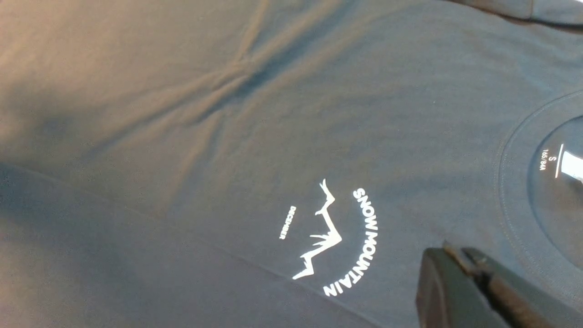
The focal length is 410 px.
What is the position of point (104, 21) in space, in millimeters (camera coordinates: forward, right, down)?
(441, -208, -159)

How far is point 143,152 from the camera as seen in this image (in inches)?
14.68

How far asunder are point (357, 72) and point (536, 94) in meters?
0.157

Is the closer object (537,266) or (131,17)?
(537,266)

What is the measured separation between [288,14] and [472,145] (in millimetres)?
221

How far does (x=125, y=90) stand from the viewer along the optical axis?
0.402 metres

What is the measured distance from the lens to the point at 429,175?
1.121 ft

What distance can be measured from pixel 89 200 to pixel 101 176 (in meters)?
0.024

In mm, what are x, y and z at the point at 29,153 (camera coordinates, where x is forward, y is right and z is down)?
(384, -250, -17)

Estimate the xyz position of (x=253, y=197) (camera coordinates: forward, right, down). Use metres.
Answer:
(0.347, -0.039, 0.022)

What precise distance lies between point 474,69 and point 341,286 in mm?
231

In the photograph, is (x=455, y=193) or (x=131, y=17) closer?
(x=455, y=193)

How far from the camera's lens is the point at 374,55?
15.53 inches

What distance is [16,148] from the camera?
387 mm

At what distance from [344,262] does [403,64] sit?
0.639 ft

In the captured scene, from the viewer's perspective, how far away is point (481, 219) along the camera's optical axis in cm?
32.3

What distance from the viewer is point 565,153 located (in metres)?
0.336

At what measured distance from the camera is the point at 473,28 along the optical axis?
15.63 inches

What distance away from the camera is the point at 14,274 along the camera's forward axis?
0.340m

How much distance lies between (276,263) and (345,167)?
9.9 centimetres
